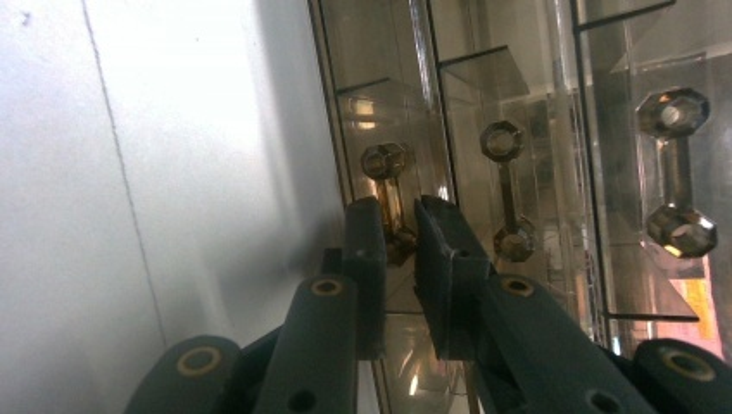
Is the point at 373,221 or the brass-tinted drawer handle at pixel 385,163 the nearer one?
The point at 373,221.
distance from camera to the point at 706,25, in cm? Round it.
8cm.
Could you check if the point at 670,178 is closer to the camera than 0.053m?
Nope.
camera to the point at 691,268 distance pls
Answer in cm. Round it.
8cm.
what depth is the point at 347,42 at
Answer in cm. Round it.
11cm.
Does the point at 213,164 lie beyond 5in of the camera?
Nope.
